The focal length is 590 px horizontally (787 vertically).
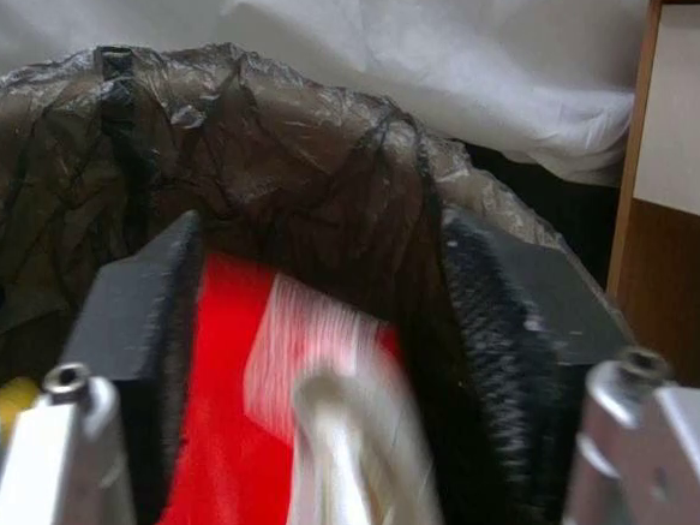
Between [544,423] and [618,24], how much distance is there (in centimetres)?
67.7

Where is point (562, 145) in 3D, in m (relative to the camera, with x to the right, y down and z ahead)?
(0.216, -0.091, 0.633)

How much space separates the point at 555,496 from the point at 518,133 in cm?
54.6

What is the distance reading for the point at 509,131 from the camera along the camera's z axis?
60.6 centimetres

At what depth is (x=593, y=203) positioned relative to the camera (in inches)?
27.86

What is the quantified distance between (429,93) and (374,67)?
0.065 m

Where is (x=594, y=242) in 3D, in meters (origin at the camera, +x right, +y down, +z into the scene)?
(0.287, -0.019, 0.735)

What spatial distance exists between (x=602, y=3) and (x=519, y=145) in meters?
0.160

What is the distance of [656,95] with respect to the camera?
646 millimetres

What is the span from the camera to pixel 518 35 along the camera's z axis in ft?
2.020

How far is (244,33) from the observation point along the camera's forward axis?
458mm

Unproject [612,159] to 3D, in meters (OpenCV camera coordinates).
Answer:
(0.283, -0.085, 0.675)

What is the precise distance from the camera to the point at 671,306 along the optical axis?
0.784m

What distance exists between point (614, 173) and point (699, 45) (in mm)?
123

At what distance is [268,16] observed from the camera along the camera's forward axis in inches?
18.28

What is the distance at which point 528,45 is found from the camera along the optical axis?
625 mm

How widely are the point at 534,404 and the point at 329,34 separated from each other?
43.5 cm

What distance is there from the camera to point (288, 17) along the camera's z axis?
47.3 centimetres
